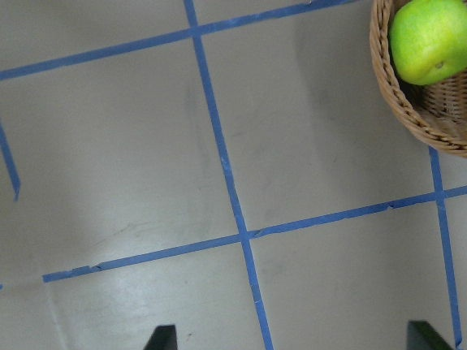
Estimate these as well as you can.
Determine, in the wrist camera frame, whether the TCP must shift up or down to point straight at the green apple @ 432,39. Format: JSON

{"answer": "up"}

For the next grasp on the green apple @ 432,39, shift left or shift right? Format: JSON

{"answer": "right"}

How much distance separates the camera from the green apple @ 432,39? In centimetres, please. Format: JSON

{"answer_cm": 34.4}

